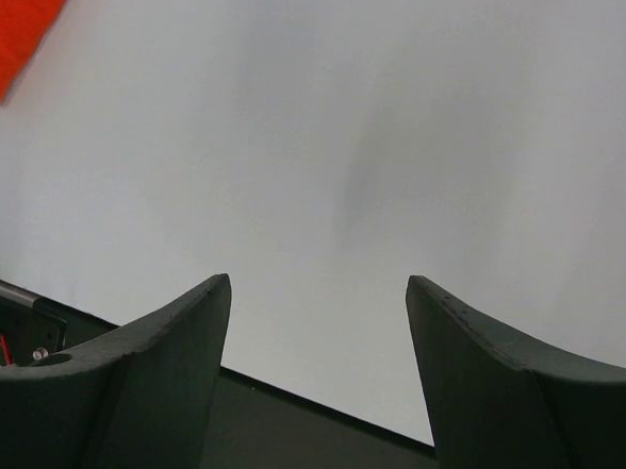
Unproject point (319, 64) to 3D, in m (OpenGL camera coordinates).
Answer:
(0.006, 0.145, -0.355)

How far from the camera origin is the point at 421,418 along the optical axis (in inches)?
14.95

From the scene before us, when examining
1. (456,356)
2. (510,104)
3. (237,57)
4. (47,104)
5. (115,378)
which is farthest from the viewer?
(47,104)

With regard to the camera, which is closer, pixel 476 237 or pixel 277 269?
pixel 476 237

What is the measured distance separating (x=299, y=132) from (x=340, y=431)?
0.281 m

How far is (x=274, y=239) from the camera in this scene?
38.3 cm

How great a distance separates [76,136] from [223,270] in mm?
195

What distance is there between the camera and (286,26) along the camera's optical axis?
356mm

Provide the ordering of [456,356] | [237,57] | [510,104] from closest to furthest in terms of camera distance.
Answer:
[456,356]
[510,104]
[237,57]

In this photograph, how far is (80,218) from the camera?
418 millimetres

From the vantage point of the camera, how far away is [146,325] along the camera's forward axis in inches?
3.81

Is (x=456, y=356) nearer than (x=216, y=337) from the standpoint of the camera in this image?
Yes

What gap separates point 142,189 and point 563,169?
373 millimetres

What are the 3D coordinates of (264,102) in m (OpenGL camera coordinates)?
(-0.043, 0.116, -0.368)

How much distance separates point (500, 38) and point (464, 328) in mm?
315

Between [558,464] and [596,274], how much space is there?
13.36 inches

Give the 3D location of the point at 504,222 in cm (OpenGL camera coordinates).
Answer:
(16.0, 1.0, -34.4)

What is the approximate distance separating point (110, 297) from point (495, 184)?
381 millimetres

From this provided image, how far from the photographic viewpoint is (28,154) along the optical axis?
420 millimetres

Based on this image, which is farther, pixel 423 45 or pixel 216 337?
pixel 423 45

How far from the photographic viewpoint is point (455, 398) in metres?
0.097

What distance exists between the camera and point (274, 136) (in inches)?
14.58

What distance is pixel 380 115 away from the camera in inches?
13.82
